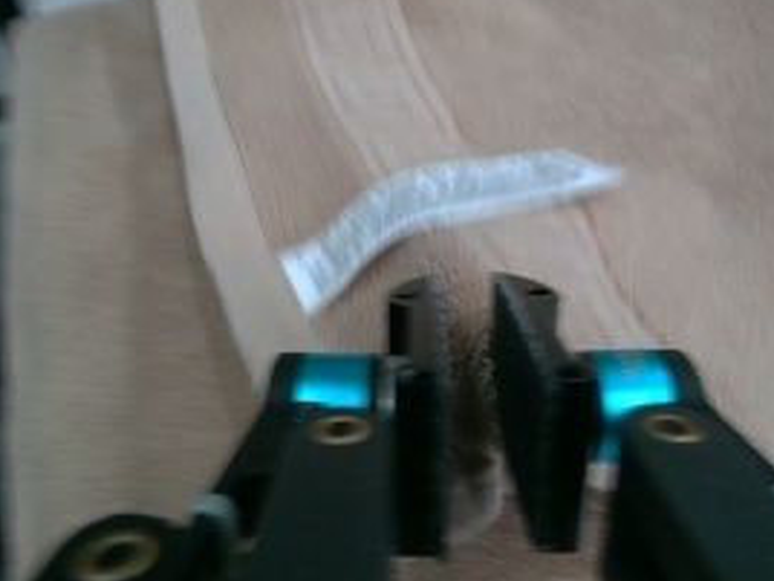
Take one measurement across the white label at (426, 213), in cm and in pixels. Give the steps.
Actual span ~ 8.9 cm
Opposite edges: (288, 271), (570, 154)
Apparent span = sqrt((570 - 288)**2 + (271 - 154)**2) = 305 px
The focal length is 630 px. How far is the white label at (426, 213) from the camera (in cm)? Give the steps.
Depth = focal length * actual span / apparent span = 630 * 8.9 / 305 = 18.4 cm
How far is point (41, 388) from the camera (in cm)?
17.0
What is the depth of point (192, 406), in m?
0.169
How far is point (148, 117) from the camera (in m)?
0.221
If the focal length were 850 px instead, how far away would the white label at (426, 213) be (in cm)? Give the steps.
Depth = focal length * actual span / apparent span = 850 * 8.9 / 305 = 24.8 cm
